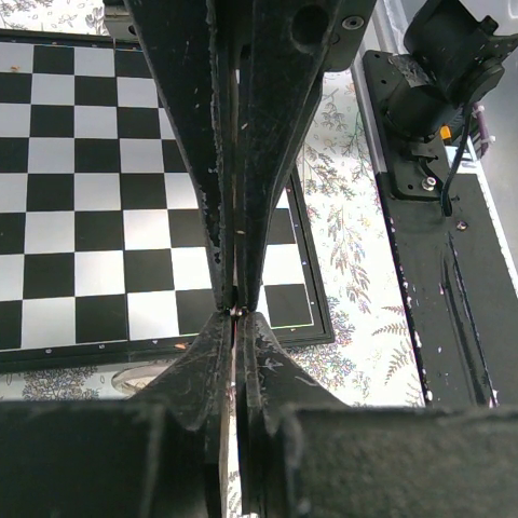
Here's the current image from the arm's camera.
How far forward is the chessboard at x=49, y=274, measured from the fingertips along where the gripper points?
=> ~13.0cm.
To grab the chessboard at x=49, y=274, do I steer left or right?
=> Left.
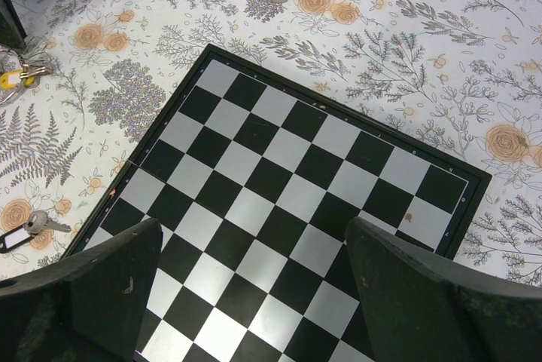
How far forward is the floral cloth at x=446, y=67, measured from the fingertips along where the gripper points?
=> ~23.6cm.
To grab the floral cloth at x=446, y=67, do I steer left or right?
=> Right.
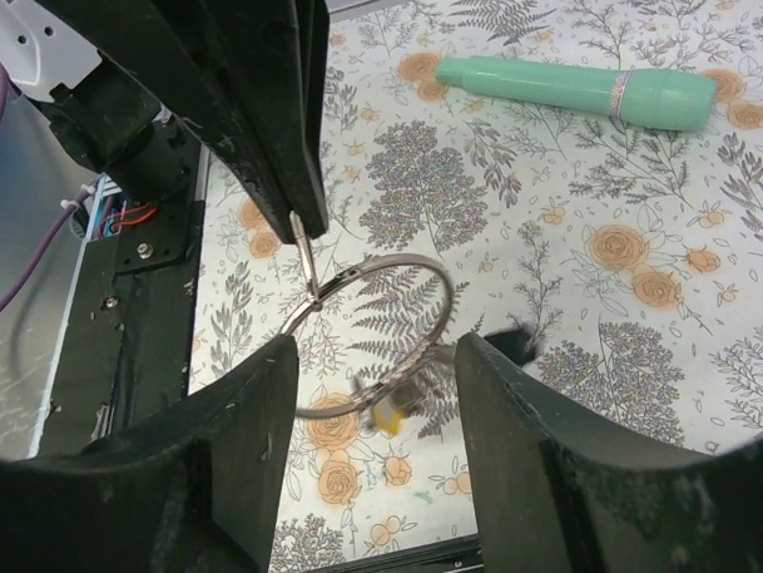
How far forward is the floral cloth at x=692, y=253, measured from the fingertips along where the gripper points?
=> ~17.1cm.
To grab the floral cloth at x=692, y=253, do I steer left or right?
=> Right.
